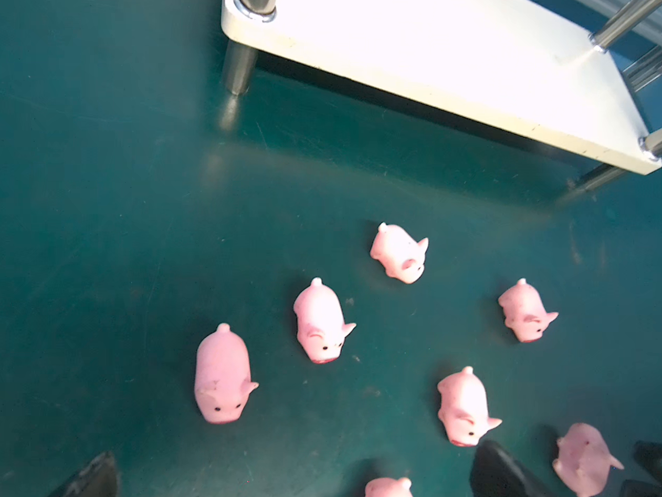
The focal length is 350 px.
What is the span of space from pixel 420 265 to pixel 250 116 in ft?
0.582

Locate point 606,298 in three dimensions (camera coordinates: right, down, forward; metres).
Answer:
(0.298, 0.052, 0.423)

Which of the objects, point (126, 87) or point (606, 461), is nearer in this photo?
point (126, 87)

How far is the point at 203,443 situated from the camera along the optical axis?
0.618ft

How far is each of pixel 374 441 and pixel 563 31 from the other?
498 millimetres

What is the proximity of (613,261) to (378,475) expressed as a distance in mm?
397

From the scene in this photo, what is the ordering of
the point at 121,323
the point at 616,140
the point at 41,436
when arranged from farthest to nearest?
the point at 616,140 → the point at 121,323 → the point at 41,436

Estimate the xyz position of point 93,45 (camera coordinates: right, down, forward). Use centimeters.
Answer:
(-17.6, -13.9, 24.6)

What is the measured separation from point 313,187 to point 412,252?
92mm

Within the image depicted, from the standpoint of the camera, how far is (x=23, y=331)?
0.167 meters

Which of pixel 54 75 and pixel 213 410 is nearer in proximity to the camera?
pixel 213 410

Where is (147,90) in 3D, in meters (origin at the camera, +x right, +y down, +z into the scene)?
(-0.138, -0.110, 0.253)

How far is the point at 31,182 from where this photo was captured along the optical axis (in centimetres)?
19.4

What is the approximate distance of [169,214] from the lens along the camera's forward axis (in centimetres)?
22.6

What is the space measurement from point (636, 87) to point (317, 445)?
0.829 metres

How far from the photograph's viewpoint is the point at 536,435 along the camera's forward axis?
0.997 feet

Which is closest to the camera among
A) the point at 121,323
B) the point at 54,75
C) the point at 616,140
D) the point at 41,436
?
the point at 41,436

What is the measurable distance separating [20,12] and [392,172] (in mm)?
308

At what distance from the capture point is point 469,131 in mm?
423

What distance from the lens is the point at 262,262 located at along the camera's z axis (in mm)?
245

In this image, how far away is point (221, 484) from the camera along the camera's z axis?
0.607ft

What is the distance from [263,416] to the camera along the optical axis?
209 millimetres

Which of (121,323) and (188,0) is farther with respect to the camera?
(188,0)
